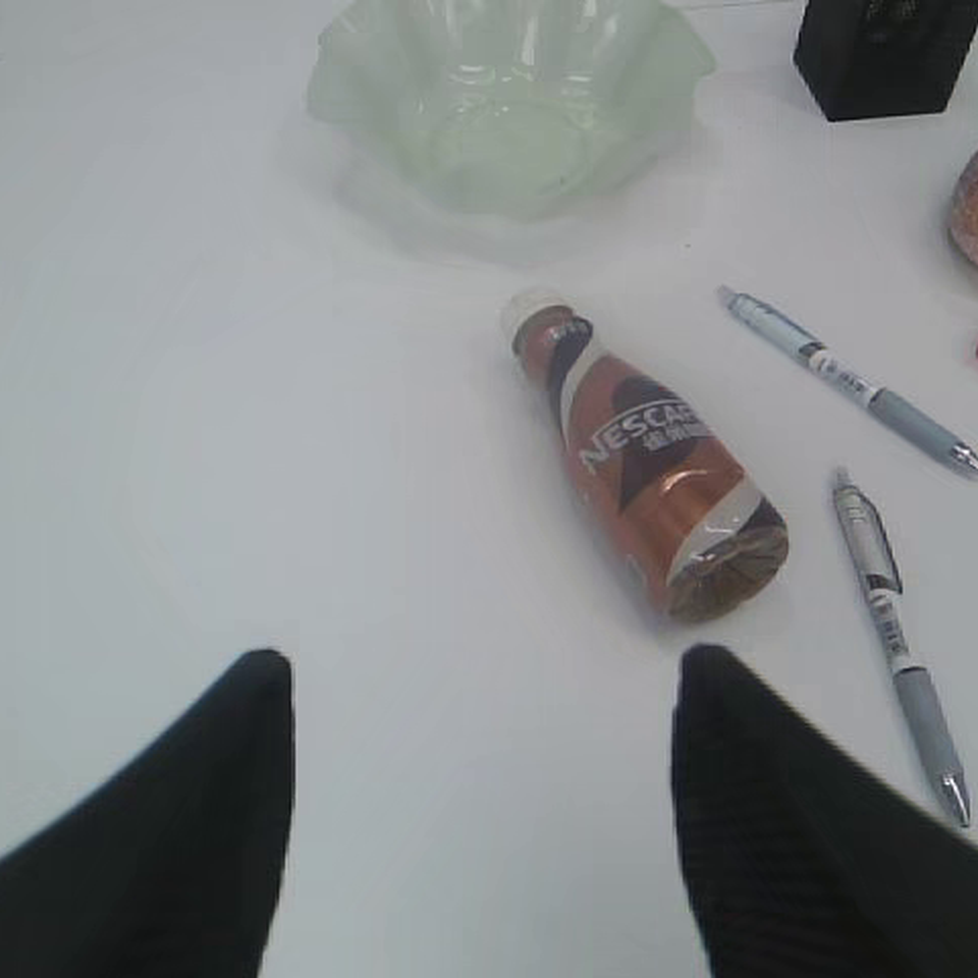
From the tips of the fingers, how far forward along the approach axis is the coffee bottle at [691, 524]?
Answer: Something like 8.8 inches.
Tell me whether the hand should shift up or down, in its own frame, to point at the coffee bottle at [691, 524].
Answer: The gripper should go down.
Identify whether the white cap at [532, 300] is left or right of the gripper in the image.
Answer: Going by the photo, right.
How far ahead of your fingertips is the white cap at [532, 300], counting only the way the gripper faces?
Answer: Roughly 13.6 inches.
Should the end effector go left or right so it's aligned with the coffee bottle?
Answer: I'm going with right.
